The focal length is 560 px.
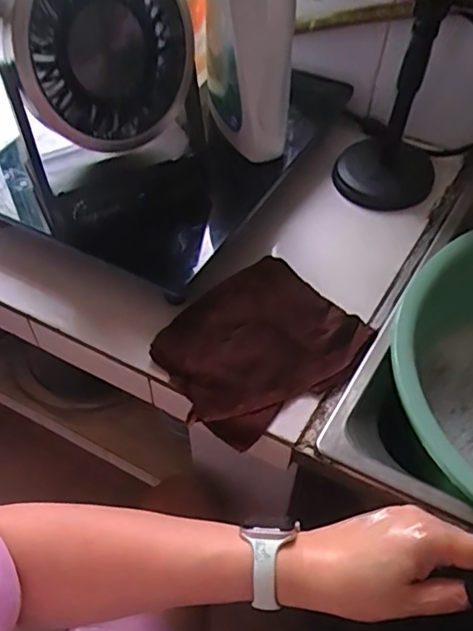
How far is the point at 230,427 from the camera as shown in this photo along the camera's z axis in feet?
1.597

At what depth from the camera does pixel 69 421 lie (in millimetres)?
923

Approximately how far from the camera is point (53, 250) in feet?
1.962

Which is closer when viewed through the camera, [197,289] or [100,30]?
[100,30]

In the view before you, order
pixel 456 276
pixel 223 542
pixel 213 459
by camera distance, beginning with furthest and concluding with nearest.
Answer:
pixel 213 459 → pixel 456 276 → pixel 223 542

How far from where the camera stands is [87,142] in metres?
0.499

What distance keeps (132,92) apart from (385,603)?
46.2cm

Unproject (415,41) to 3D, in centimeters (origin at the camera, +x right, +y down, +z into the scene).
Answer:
(15.9, -23.7, 60.6)

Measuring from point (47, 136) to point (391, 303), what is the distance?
432mm

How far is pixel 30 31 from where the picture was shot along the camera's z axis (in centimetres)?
48.4

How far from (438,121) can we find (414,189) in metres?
0.153

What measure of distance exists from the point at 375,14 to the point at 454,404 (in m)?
0.426

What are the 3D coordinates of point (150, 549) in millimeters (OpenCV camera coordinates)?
(-59, 160, 354)

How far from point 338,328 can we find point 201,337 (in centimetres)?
13.0

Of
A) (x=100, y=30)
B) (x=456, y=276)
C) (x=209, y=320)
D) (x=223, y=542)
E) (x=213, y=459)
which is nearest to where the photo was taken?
(x=223, y=542)

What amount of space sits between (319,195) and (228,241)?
169 mm

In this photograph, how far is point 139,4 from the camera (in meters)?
0.521

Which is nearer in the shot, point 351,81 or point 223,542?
point 223,542

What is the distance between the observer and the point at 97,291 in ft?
1.983

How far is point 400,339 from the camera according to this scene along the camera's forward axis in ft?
1.797

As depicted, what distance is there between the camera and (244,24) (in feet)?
1.911

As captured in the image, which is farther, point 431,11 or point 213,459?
point 213,459

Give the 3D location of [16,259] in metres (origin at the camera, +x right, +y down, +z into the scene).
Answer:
(-0.252, -0.057, 0.650)
